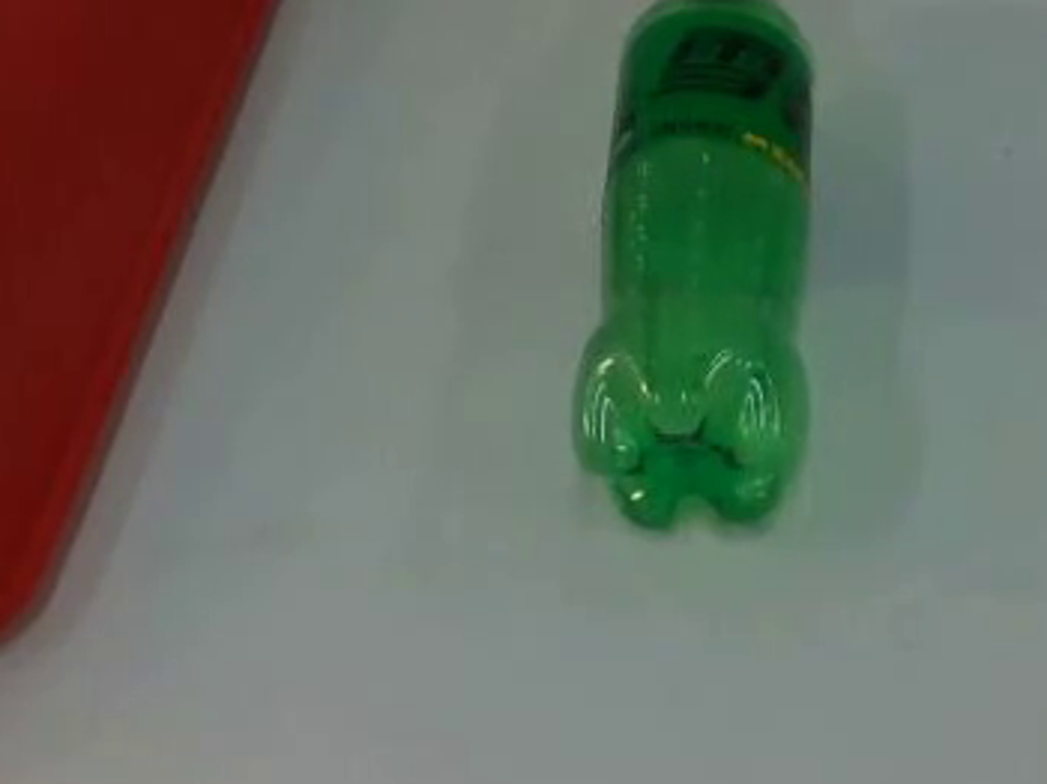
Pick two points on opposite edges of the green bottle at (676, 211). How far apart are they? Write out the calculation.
Physical span ≈ 5.5 cm
Endpoints: (604, 211), (805, 213)
Apparent span = √((805 - 604)² + (213 - 211)²) = 201 px
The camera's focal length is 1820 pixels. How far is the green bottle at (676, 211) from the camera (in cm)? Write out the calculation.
Depth = focal length × physical span / apparent span = 1820 × 5.5 / 201 = 49.8 cm
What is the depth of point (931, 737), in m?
0.443
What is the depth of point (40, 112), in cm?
61.9
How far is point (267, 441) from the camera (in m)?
0.518
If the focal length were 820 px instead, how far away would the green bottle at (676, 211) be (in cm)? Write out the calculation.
Depth = focal length × physical span / apparent span = 820 × 5.5 / 201 = 22.4 cm
